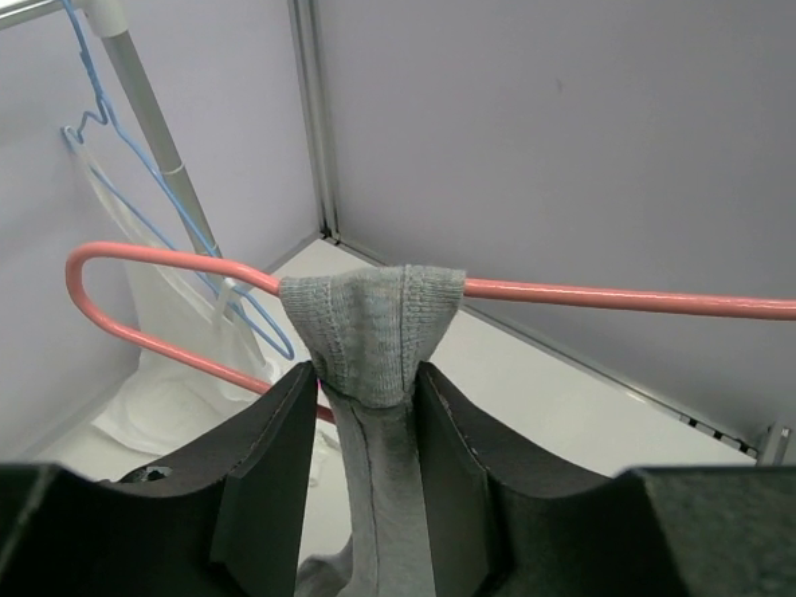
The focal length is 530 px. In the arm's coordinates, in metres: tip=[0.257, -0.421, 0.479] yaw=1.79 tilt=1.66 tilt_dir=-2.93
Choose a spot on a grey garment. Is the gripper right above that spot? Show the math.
Grey garment: at (371, 323)
Where the gripper would land: (363, 373)
Error right in the picture ≈ 0.004 m
Error up in the picture ≈ -0.004 m
Picture right, in the arm's axes = (cos(yaw), sin(yaw)) = (cos(1.79), sin(1.79)) = (-0.217, 0.976)
Picture up, in the arm's axes = (-sin(yaw), cos(yaw)) = (-0.976, -0.217)
Move = error right * picture right + error up * picture up = 0.004 * (-0.217, 0.976) + (-0.004) * (-0.976, -0.217) = (0.003, 0.005) m
New position = tip + move = (0.257, -0.421) + (0.003, 0.005) = (0.260, -0.416) m
Distance to move = sqrt(0.003^2 + 0.005^2) = 0.006 m
Lined up (within 0.02 m)? 0.006 < 0.02, so yes
